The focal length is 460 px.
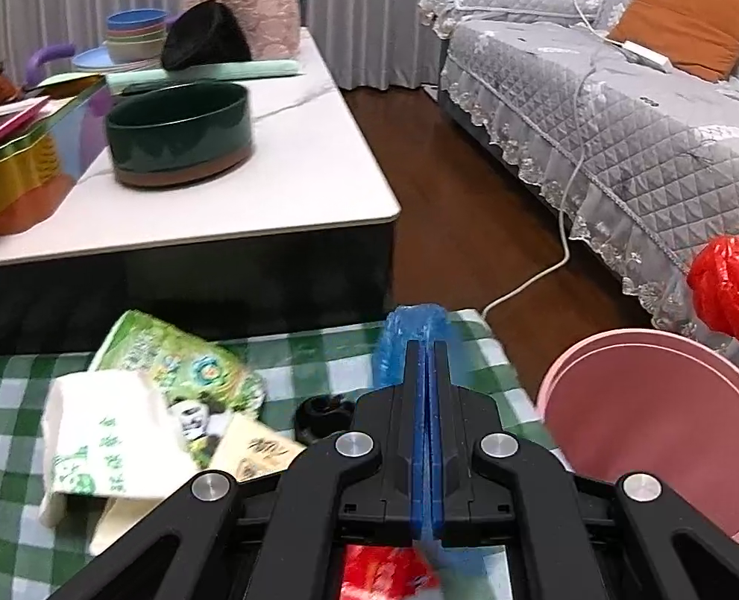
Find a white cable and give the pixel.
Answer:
(531, 276)

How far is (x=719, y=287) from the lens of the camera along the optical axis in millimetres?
171

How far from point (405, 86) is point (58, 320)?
6.877 ft

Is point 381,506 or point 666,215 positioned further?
point 666,215

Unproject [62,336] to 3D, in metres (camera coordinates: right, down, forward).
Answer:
(-0.263, 0.040, 0.327)

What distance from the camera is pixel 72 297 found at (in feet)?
1.01

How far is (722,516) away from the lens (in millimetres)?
316

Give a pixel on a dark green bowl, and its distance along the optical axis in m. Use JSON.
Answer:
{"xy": [177, 133], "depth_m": 0.328}

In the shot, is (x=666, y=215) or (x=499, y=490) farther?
(x=666, y=215)

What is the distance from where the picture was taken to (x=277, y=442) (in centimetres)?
25.8

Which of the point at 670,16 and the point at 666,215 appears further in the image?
the point at 670,16

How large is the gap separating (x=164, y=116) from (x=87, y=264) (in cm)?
19.9

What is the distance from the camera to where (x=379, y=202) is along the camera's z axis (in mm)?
336

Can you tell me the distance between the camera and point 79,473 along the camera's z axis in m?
0.20

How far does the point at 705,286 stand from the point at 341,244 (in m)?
0.24

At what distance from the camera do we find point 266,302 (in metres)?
0.35

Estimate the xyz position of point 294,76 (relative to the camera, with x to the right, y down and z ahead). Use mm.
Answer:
(-127, -348, 660)

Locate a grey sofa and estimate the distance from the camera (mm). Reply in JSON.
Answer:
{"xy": [725, 140], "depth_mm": 500}

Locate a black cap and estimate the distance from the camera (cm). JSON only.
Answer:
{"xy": [318, 412], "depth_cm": 28.3}

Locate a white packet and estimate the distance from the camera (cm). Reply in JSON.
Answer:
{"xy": [98, 439], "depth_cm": 21.7}

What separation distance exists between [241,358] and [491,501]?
0.981 feet

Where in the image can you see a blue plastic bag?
[399,340]

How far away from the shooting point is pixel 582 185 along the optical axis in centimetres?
85.7
